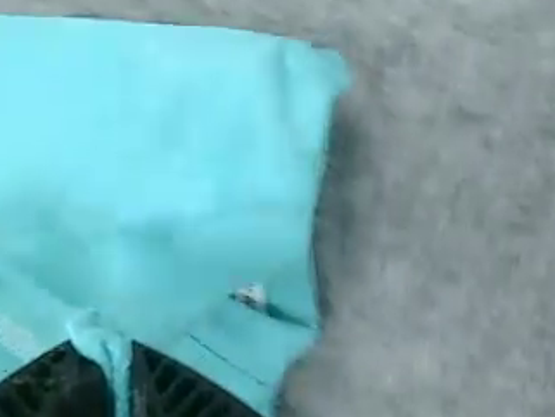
Say which is more distant from the camera: the spot at (2, 404) or the spot at (382, 187).

spot at (382, 187)

Which sits further from the lens, the spot at (322, 414) or the spot at (71, 33)?

spot at (322, 414)

Along the viewing direction, how far away is the spot at (137, 18)? Report lengths in inches. Leave out the unit.

10.1

